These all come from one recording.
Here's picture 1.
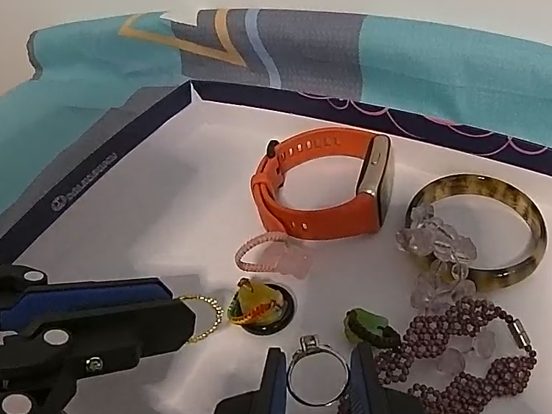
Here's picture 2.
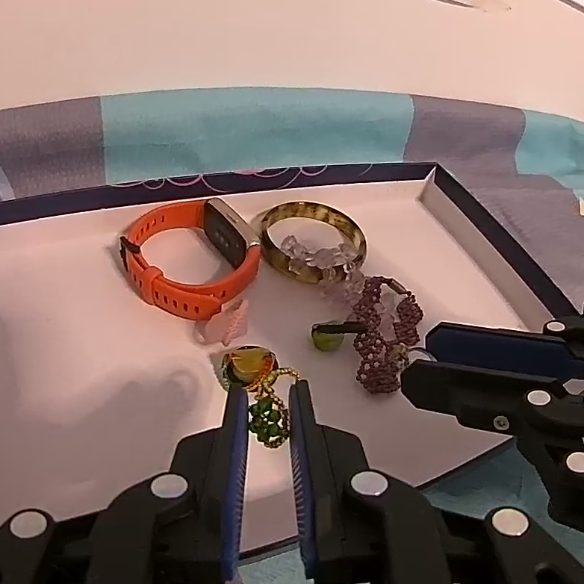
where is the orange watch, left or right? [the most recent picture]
Left
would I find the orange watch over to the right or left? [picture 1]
Right
